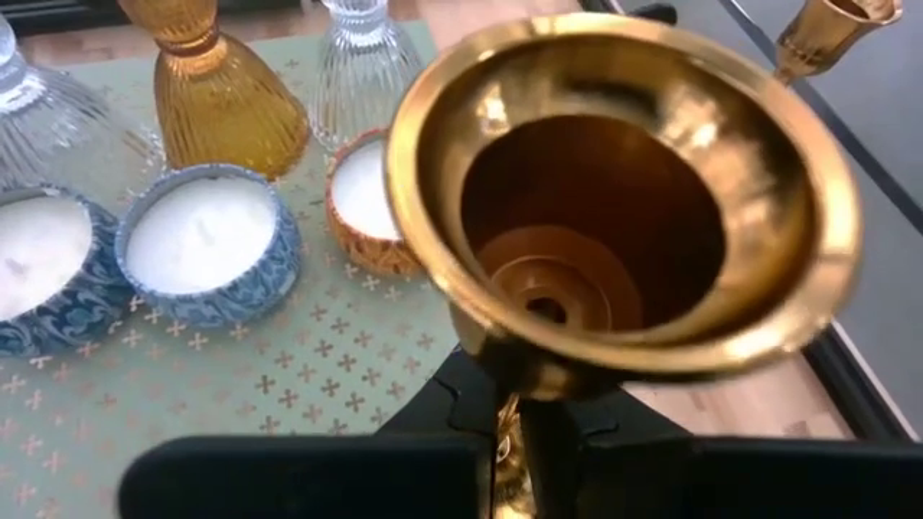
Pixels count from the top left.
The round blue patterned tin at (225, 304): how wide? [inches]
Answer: 2.3 inches
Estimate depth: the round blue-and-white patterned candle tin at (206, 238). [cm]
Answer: 17.4 centimeters
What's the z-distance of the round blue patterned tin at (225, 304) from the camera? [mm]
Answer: 164 millimeters
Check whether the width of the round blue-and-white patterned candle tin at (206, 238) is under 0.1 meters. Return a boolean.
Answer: True
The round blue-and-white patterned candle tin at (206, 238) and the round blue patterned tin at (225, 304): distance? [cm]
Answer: 2.9 centimeters
